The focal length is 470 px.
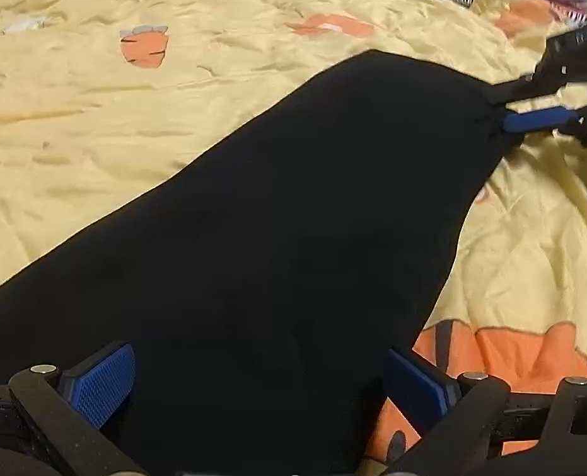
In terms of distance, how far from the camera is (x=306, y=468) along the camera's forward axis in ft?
0.468

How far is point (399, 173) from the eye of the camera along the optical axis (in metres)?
0.251

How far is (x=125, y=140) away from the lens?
11.29 inches

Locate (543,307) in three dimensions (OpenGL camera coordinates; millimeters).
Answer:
(121, -34, -202)

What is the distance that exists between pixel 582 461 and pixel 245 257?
0.535ft

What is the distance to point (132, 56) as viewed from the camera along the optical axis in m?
0.384

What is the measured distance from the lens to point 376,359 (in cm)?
17.7

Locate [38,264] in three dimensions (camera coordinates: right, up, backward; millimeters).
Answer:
(-114, -12, -188)

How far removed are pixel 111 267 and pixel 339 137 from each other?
0.148 meters

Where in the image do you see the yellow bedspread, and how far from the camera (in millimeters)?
(33, 111), 316 millimeters

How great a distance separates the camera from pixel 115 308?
0.588 feet

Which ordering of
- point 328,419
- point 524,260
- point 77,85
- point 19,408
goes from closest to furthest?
point 19,408, point 328,419, point 524,260, point 77,85

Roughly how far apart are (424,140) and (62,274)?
0.214m

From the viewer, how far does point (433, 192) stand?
245 millimetres

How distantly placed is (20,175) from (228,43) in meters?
0.232

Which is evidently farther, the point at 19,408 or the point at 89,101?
the point at 89,101

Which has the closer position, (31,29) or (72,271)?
(72,271)

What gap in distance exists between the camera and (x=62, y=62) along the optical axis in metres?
0.381

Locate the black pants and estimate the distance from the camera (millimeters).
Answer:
(272, 218), 221 millimeters
